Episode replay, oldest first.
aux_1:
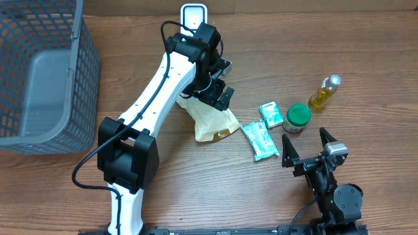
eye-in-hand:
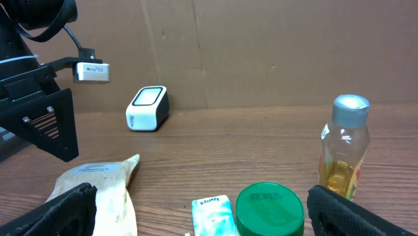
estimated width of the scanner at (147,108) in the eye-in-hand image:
117 mm
